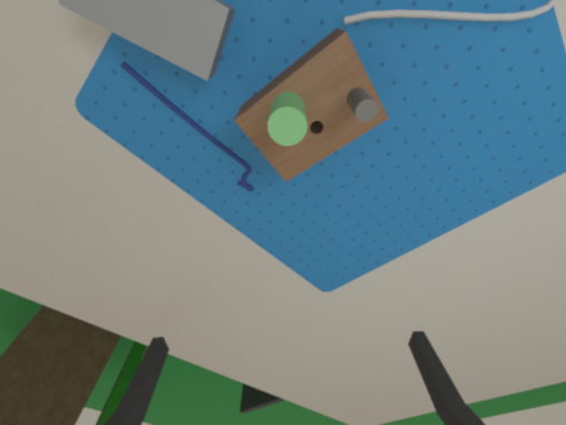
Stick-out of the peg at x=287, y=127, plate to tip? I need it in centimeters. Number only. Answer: 3.6
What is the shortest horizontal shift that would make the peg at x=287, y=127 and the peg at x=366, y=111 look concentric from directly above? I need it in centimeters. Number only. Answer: 4.9
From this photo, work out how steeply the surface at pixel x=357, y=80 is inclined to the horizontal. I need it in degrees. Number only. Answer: 1
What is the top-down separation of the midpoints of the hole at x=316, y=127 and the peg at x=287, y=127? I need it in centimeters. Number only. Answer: 2.5
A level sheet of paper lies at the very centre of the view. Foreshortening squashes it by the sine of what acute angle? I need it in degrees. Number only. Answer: 52
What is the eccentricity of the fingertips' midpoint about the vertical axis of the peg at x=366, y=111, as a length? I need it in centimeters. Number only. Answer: 7.7
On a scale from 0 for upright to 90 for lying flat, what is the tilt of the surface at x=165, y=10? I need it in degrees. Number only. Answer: 90
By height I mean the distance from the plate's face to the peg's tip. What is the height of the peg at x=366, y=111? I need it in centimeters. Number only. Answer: 3.1
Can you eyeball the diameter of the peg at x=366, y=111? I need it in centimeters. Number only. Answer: 1.4
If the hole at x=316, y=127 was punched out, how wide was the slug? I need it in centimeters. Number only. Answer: 1.0
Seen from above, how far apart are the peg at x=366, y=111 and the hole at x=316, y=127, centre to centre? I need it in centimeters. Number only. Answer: 3.4
